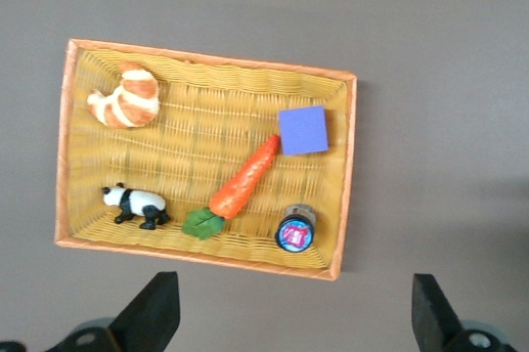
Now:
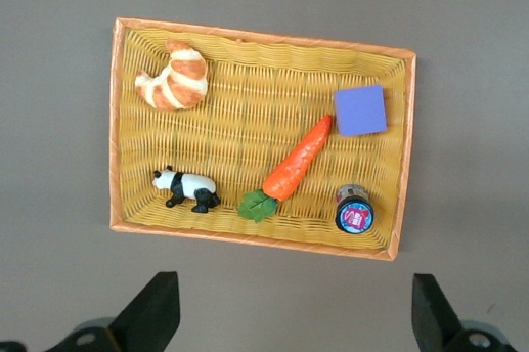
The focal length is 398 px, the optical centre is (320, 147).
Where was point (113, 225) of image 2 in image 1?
[57, 240]
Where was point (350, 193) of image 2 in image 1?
[293, 212]
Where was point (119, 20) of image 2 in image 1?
[72, 41]
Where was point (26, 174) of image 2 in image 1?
out of view
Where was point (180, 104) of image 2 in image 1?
[130, 123]
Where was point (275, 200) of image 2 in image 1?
[222, 218]
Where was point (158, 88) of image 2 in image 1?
[108, 107]
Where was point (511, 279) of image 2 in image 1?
[460, 302]
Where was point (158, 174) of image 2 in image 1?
[107, 190]
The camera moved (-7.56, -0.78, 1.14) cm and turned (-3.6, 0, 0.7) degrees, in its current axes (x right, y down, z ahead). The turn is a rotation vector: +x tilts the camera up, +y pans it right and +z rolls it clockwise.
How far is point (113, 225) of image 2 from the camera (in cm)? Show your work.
In image 1: (57, 240)
Lens distortion: small
Without the rotation = (57, 240) rotated by (3.6, 0, -0.7) degrees = (61, 217)
Disparity in x = 61 - 113 = -52 px
Pixels from centre = 61 - 320 = -259 px
Depth = (focal length * move right - pixels from centre * move ahead) / disparity = (398 * (-7.56) - (-259) * 1.14) / (-52) = (-3008.88 - (-295.26)) / (-52) = -2713.62 / (-52) = 52.2 cm
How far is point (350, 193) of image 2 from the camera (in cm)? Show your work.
In image 1: (293, 212)
Lens distortion: small
Without the rotation = (293, 212) rotated by (3.6, 0, -0.7) degrees = (294, 187)
Disparity in x = 294 - 350 = -56 px
Pixels from centre = 294 - 320 = -26 px
Depth = (focal length * move right - pixels from centre * move ahead) / disparity = (398 * (-7.56) - (-26) * 1.14) / (-56) = (-3008.88 - (-29.64)) / (-56) = -2979.24 / (-56) = 53.2 cm
